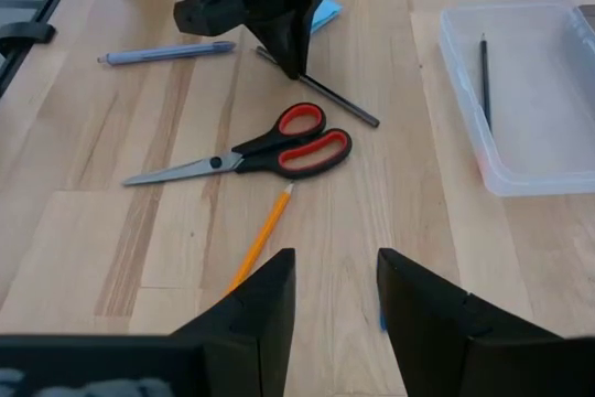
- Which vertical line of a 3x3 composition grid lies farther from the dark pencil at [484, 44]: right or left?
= left
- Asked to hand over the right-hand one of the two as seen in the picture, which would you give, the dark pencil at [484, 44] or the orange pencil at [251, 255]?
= the dark pencil
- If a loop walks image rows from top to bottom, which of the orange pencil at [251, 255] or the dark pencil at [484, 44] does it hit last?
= the orange pencil
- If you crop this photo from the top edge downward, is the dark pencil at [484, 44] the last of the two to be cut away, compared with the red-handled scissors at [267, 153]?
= no
